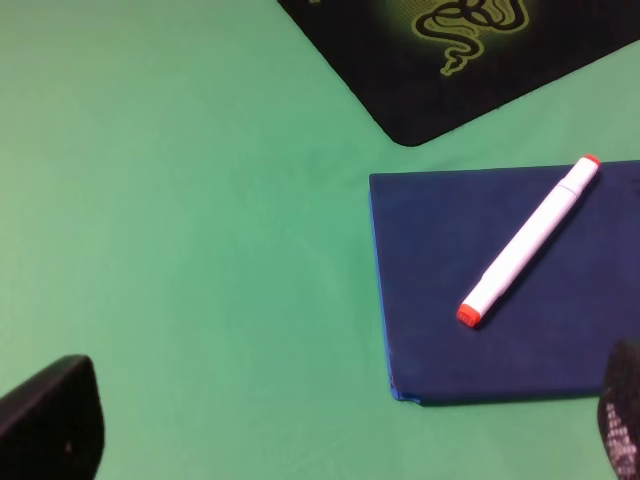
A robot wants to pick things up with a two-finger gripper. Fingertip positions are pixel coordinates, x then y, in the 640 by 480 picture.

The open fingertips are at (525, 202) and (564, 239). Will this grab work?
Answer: Yes

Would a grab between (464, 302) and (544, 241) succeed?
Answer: No

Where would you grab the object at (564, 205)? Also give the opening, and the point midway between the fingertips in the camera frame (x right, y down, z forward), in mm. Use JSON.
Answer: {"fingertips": [[506, 220], [558, 253]], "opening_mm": 39, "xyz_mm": [134, -4, 396]}

